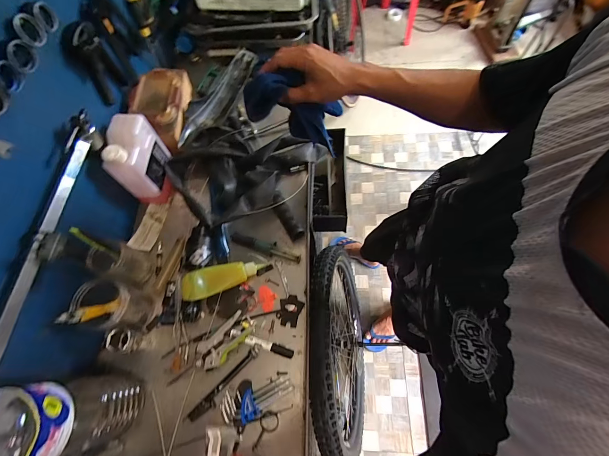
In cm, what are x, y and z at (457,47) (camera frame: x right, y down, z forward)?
(100.2, -118.3, 192.9)

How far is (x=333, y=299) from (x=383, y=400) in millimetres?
463

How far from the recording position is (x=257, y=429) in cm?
51.9

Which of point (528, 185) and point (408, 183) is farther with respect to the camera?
point (408, 183)

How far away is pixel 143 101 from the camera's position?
651mm

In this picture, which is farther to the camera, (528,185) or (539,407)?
(528,185)

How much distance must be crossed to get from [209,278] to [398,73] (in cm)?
50.0

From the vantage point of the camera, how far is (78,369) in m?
0.525

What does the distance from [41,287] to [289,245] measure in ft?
1.398

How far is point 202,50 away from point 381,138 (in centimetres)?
114.1

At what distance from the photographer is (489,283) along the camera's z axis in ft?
0.834

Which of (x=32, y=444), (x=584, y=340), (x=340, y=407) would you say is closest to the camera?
(x=584, y=340)

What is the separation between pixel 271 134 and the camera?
2.529 feet

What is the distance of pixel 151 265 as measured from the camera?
63.9 centimetres

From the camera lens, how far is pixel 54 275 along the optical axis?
473 mm

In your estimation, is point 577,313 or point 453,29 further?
point 453,29

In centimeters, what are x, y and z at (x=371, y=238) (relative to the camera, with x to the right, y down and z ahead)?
(22.1, 3.4, 97.3)

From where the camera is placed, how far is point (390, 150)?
1.708 m

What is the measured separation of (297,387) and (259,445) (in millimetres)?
111

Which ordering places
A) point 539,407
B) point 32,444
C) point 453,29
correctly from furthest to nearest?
point 453,29 > point 32,444 > point 539,407

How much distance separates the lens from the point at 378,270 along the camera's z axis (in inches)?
56.31

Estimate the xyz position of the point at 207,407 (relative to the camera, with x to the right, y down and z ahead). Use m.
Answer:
(-0.177, 0.328, 0.535)

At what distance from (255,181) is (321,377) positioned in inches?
19.57
